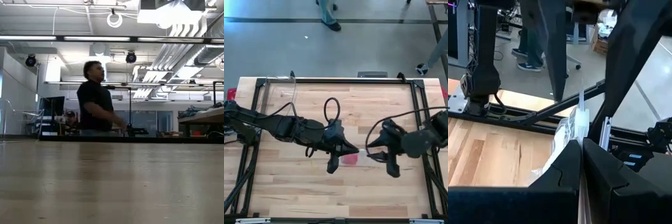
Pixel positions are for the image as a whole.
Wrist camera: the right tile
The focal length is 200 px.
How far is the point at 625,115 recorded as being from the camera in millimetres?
2277

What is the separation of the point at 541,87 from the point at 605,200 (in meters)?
2.269

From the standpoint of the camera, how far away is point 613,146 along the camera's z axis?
0.664 m

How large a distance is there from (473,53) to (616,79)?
429 millimetres

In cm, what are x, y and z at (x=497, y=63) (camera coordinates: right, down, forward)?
(-74.5, -58.0, 242.4)

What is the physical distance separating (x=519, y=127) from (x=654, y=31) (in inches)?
19.94

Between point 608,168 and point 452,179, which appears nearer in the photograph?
point 608,168

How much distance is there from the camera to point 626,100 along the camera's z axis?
8.371ft

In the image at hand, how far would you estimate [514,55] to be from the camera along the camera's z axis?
2.683 m

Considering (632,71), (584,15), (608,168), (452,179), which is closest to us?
(608,168)

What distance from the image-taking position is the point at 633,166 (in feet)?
2.381

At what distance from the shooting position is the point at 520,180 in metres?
0.477

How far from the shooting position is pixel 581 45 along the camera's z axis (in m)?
3.531

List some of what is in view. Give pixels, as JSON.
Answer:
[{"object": "plastic bag", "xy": [581, 118]}]

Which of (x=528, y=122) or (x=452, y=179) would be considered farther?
(x=528, y=122)

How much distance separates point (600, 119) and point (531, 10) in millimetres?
480

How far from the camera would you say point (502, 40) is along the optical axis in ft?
9.613

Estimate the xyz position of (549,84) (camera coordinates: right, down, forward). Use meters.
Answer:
(-0.128, -0.318, 2.377)
